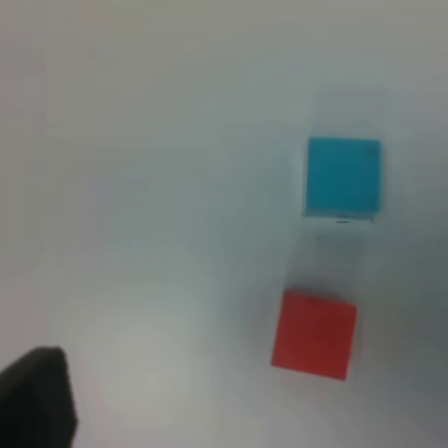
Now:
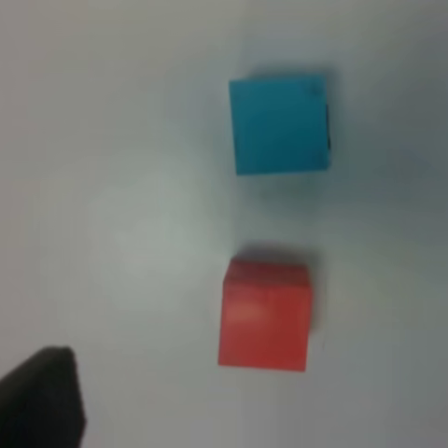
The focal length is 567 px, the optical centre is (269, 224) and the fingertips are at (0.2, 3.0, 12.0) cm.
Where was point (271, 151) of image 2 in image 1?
[334, 192]
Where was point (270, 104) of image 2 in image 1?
[336, 157]
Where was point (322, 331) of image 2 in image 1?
[362, 356]
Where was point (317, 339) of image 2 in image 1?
[357, 362]
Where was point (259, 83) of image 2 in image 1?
[329, 141]
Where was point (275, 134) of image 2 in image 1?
[339, 180]
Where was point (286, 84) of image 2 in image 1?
[350, 144]
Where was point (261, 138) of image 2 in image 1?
[327, 181]
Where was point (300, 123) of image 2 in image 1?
[359, 174]
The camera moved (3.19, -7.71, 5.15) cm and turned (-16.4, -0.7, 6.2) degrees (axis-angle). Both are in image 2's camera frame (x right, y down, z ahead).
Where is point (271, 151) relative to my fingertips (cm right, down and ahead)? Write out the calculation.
Same point in image 1: (334, 192)
Lens distortion: small
Without the rotation = (334, 192) rotated by (16.4, 0.7, -6.2) degrees = (332, 14)
Parallax in y = 14 - 151 = -137 px
Pixels from centre = 14 - 224 = -210 px
Depth = (focal length * move down - pixels from centre * move ahead) / parallax = (567 * (-7.71) - (-210) * 5.15) / (-137) = (-4371.57 - (-1081.5)) / (-137) = -3290.07 / (-137) = 24.0 cm
Right of the camera = (x - centre x) * depth / focal length = (271 - 269) * 24.0 / 567 = 0.1 cm
Down from the camera = (y - centre y) * depth / focal length = (151 - 224) * 24.0 / 567 = -3.1 cm
Offset = (right, down, depth) - fingertips = (0.1, -3.1, 24.0) - (0.2, 3.0, 12.0) = (-0.1, -6.1, 12.0) cm
Is that point where the fingertips would close? no
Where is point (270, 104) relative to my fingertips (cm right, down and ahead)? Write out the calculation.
Same point in image 1: (336, 157)
Lens distortion: small
Without the rotation = (336, 157) rotated by (16.4, 0.7, -6.2) degrees = (331, -26)
Parallax in y = -26 - 104 = -130 px
Pixels from centre = -26 - 224 = -250 px
Depth = (focal length * move down - pixels from centre * move ahead) / parallax = (567 * (-7.71) - (-250) * 5.15) / (-130) = (-4371.57 - (-1287.5)) / (-130) = -3084.07 / (-130) = 23.7 cm
Right of the camera = (x - centre x) * depth / focal length = (270 - 269) * 23.7 / 567 = 0.0 cm
Down from the camera = (y - centre y) * depth / focal length = (104 - 224) * 23.7 / 567 = -5.0 cm
Offset = (right, down, depth) - fingertips = (0.0, -5.0, 23.7) - (0.2, 3.0, 12.0) = (-0.2, -8.0, 11.7) cm
Is that point where the fingertips would close? no
